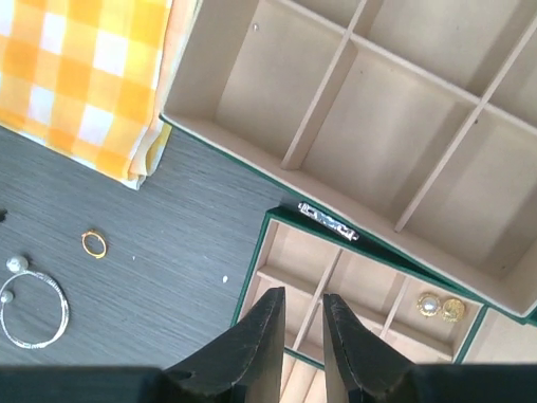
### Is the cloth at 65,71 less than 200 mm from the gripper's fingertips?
No

